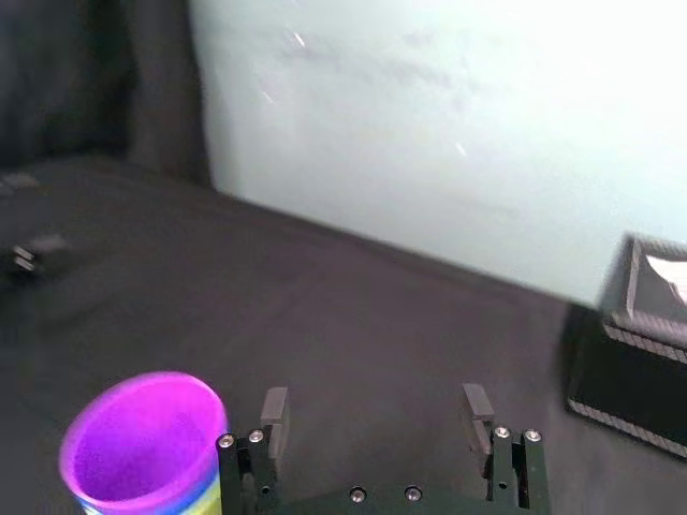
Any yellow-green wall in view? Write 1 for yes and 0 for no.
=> 0
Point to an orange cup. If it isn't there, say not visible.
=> not visible
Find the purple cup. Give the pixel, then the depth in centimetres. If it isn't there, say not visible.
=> (143, 440), 21.7 cm
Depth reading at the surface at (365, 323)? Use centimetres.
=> 40.2
